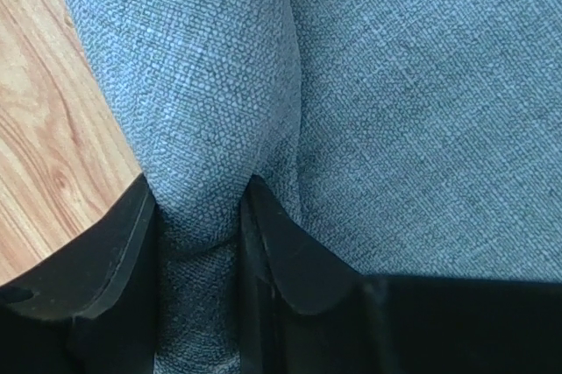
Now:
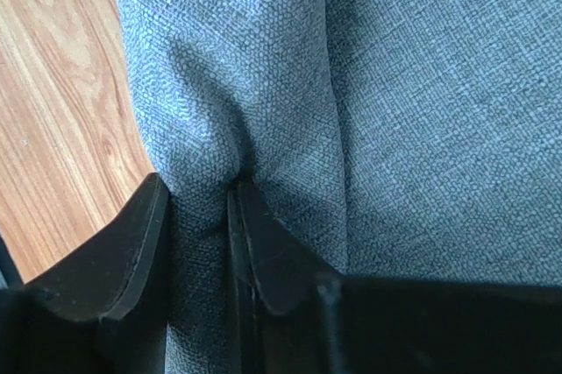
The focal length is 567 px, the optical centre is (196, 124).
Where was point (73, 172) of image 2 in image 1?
[13, 213]
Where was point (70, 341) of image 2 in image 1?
on the gripper
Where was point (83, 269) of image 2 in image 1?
on the gripper
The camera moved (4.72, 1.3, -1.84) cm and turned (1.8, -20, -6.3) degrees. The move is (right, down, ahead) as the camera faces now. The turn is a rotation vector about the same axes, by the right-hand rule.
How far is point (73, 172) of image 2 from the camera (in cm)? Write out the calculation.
In image 1: (13, 213)
Lens distortion: small
Corrected for the turn = (13, 213) rotated by (-1.8, 20, 6.3) degrees = (207, 217)
Parallax in x = 207 − 73 = 134 px
Pixels from centre = 207 − 196 = 11 px
Depth = (focal length × move right − pixels from centre × move ahead) ÷ parallax = (567 × 4.72 − 11 × (-1.84)) ÷ 134 = (2676.24 − (-20.24)) ÷ 134 = 2696.48 ÷ 134 = 20.1 cm
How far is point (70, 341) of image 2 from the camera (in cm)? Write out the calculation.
In image 1: it moves with the camera, so can't triangulate
Estimated depth ≈ 4.5 cm
